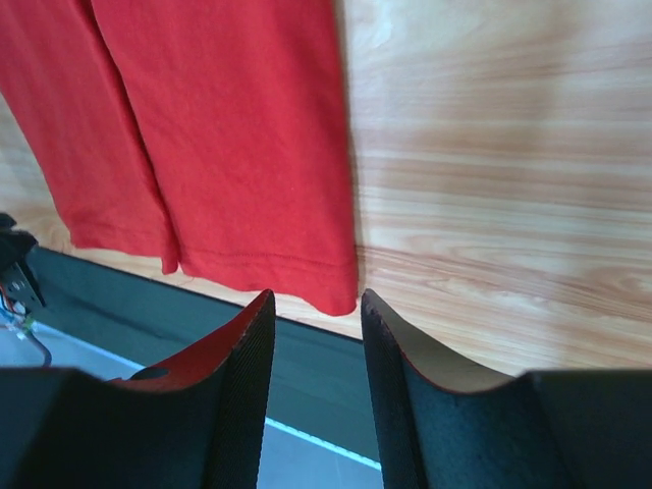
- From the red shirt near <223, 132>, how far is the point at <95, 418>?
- 178 millimetres
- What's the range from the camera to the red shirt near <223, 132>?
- 198 millimetres
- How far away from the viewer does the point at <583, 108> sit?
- 129 millimetres
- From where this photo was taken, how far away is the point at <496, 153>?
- 149 millimetres
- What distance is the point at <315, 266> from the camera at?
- 213 millimetres
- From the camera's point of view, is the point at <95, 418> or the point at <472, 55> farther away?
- the point at <472, 55>
